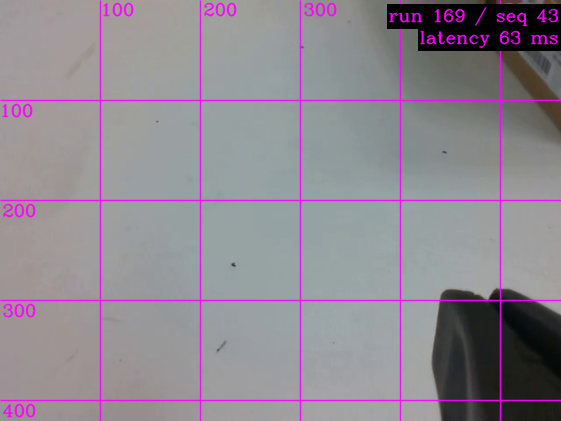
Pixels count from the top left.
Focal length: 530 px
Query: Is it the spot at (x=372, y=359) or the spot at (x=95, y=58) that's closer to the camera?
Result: the spot at (x=372, y=359)
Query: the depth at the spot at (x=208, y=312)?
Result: roughly 26.2 cm
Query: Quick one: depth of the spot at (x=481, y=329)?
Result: roughly 9.2 cm
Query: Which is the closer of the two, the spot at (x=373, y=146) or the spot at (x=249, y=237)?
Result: the spot at (x=249, y=237)
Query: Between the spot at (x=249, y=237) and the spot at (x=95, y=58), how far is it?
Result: roughly 26.0 cm
